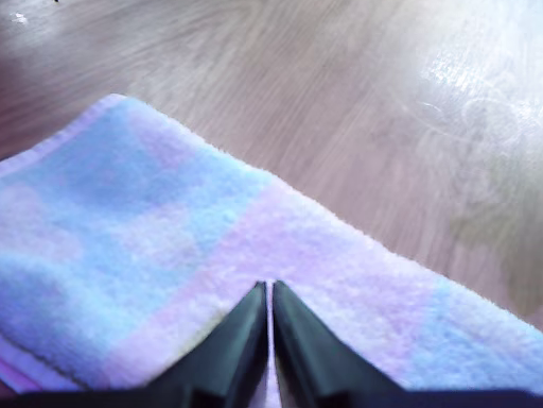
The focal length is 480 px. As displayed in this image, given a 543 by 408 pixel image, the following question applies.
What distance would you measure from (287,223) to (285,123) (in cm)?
9.1

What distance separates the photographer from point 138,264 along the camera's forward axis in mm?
174

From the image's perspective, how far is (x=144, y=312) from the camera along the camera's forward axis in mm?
162

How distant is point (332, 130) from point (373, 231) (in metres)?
0.07

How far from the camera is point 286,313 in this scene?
0.11 metres

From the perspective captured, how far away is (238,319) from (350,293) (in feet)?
0.29

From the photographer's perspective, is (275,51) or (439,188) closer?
(439,188)

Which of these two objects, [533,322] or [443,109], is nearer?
[533,322]

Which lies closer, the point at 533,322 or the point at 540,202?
the point at 533,322

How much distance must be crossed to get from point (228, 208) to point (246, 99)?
0.10 meters

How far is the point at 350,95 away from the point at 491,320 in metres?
0.17

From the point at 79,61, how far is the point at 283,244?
16.4 centimetres

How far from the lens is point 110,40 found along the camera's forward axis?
0.937 ft

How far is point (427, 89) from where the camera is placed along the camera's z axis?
0.34 m

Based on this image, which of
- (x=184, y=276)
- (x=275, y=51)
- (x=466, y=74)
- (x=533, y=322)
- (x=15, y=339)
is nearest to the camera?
(x=15, y=339)

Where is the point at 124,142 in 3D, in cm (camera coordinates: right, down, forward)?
(-6.3, -2.6, 20.4)

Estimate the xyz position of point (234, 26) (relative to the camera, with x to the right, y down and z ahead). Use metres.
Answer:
(-0.026, -0.126, 0.337)

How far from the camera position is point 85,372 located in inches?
5.82

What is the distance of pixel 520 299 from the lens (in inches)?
9.02

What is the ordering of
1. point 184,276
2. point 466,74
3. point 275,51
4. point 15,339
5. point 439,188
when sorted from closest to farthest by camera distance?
point 15,339 < point 184,276 < point 439,188 < point 275,51 < point 466,74

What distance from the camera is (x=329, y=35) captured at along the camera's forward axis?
365mm

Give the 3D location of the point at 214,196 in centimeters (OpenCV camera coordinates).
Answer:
(-2.4, -0.3, 20.2)

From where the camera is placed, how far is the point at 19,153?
0.19m
